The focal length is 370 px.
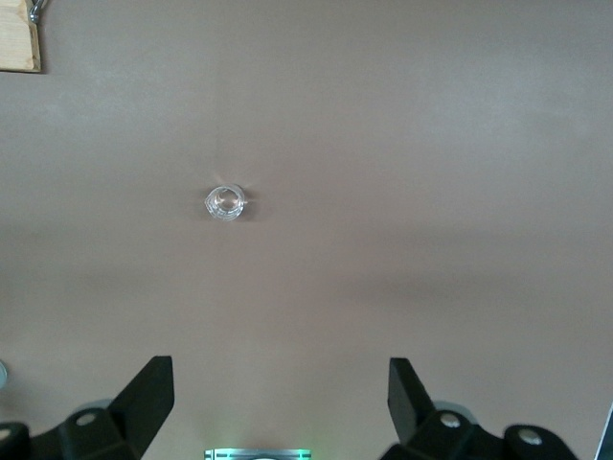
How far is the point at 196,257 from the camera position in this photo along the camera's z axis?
58.7 centimetres

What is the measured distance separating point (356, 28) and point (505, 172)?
12.51 inches

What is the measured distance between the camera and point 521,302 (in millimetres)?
643

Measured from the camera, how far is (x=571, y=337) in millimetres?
668

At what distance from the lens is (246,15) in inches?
19.99

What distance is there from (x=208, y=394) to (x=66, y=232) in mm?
356

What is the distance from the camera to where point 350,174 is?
22.44 inches

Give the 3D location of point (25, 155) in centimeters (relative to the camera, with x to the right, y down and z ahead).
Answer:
(-41.3, -11.1, 53.5)

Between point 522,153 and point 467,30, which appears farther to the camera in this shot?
point 522,153

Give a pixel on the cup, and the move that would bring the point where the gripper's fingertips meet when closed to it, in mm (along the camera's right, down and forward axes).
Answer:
(225, 203), offset (-117, -103, 405)

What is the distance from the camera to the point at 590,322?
0.663 m

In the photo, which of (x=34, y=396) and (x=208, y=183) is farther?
(x=34, y=396)

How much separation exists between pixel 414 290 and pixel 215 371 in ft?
1.205

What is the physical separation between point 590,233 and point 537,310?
0.157m

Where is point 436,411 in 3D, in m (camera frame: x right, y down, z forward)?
(0.040, 0.056, 0.115)

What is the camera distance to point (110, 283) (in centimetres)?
58.9

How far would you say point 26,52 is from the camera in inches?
19.22

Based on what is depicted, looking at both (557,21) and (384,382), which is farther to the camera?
(384,382)
